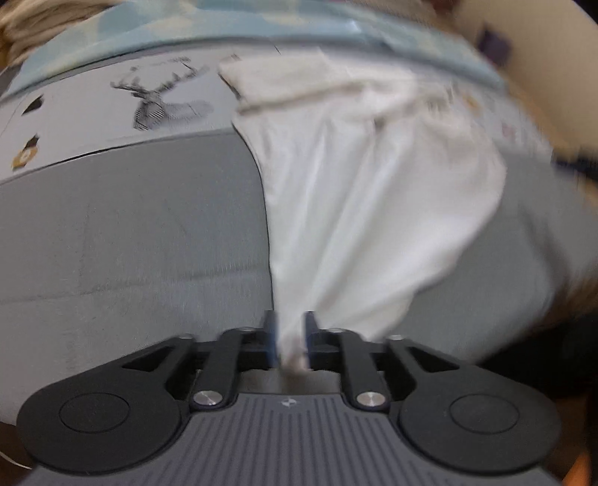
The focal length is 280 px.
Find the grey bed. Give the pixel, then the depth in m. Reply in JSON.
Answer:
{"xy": [130, 231], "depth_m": 0.262}

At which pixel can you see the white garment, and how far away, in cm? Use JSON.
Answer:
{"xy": [358, 194], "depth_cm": 32.4}

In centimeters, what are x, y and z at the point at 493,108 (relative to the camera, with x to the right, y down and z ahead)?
(65.3, -46.0, 64.0)

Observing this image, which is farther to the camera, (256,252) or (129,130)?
(129,130)

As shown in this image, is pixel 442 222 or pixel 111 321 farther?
pixel 442 222

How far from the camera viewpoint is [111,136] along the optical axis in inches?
12.46

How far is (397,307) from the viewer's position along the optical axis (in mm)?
270

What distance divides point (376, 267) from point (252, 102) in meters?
0.30

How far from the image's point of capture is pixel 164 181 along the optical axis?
0.976 ft

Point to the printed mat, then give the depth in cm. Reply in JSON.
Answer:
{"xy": [112, 112], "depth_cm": 33.9}

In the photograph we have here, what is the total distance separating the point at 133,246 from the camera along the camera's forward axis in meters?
0.26

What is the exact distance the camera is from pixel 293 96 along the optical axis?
0.40 m

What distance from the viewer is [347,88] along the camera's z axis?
432 millimetres

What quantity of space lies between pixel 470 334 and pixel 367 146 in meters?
0.29

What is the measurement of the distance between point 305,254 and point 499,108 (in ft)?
3.04

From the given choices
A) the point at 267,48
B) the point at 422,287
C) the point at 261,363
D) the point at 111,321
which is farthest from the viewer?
the point at 267,48

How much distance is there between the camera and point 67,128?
1.020 ft

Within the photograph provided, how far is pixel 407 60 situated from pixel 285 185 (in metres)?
0.68

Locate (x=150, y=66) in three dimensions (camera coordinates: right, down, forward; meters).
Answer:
(-0.282, -0.366, 0.412)

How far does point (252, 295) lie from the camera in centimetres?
25.7
